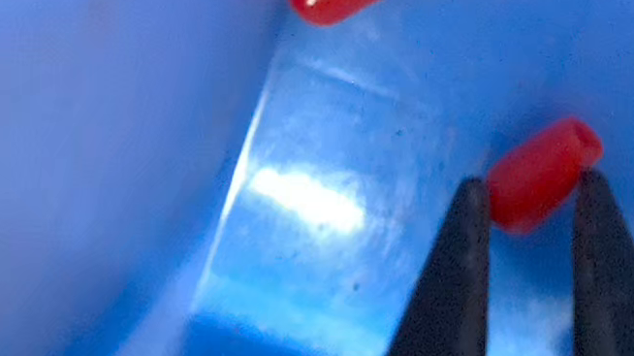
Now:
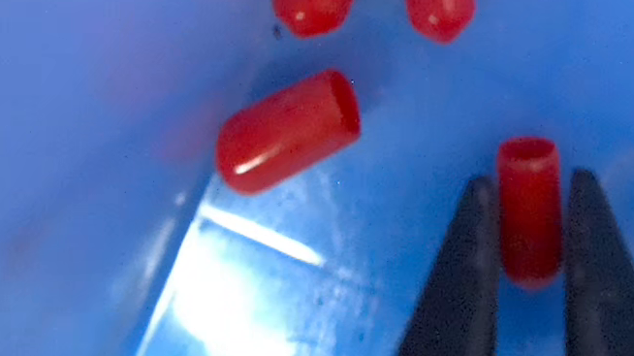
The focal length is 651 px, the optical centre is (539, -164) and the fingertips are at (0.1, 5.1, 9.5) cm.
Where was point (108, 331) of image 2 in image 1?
[192, 150]
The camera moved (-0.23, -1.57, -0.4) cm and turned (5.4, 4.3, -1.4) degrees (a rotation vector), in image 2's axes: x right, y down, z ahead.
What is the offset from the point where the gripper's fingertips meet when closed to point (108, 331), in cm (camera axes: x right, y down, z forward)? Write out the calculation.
Match in image 1: (192, 150)
Lens distortion: small, but non-square pixels can throw off triangulation
Estimated depth ≈ 8.9 cm
Right of the camera ≈ -5.9 cm
Down from the camera ≈ 6.3 cm
From the fingertips = (right, down, depth) - fingertips = (-5.9, 6.3, 8.9) - (0.1, 5.1, 9.5) = (-6.0, 1.2, -0.6) cm
Between the fingers? no
